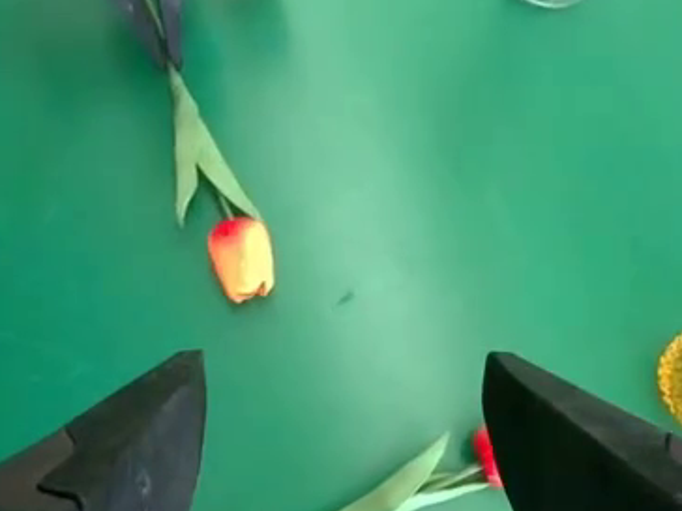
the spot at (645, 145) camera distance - 40.8 cm
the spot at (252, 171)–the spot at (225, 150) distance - 2.2 cm
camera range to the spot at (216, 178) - 36.3 cm
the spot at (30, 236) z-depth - 35.4 cm
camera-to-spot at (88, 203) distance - 36.3 cm
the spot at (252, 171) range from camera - 37.8 cm
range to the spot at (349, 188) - 38.1 cm
